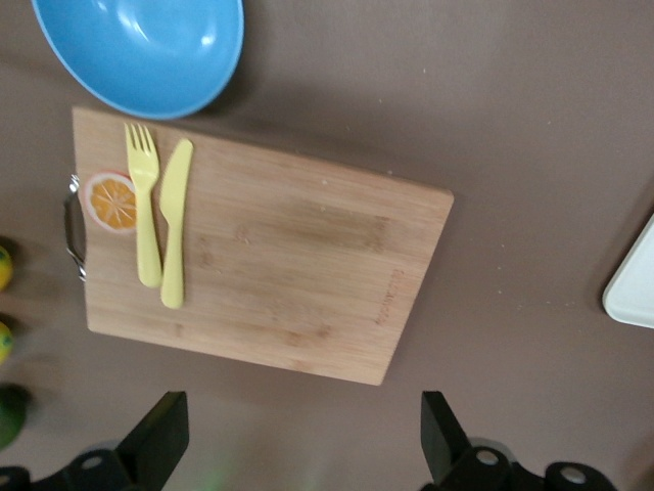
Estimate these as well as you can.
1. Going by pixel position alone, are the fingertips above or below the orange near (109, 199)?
In the shot, the fingertips are below the orange near (109, 199).
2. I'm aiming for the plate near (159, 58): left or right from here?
Left, I think.
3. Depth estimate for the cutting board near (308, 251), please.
Approximately 37.6 centimetres.
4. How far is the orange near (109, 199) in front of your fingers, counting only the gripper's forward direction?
The orange near (109, 199): 19.5 centimetres.
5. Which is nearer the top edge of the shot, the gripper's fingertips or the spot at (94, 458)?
The gripper's fingertips are nearer the top of the shot than the spot at (94, 458).
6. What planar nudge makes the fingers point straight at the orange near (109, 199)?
Correction is 18.7 centimetres left and 9.0 centimetres up.
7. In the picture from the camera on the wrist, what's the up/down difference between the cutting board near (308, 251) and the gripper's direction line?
Just 4.2 centimetres up.
